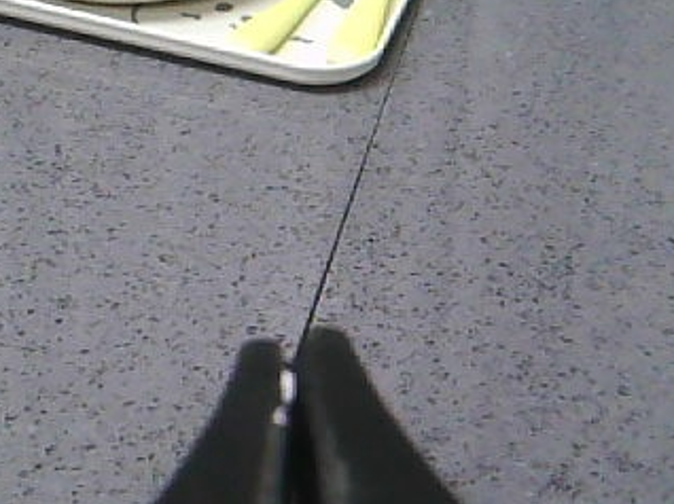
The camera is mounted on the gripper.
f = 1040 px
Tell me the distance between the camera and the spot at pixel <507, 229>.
16.1 in
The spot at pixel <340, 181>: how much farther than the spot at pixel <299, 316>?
2.4 in
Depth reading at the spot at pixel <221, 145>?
17.0 in
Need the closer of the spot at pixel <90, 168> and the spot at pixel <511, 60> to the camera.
the spot at pixel <90, 168>
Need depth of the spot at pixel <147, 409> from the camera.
12.7 in
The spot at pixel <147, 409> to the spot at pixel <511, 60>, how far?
11.0 in
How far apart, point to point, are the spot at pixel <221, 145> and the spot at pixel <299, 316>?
4.1 in
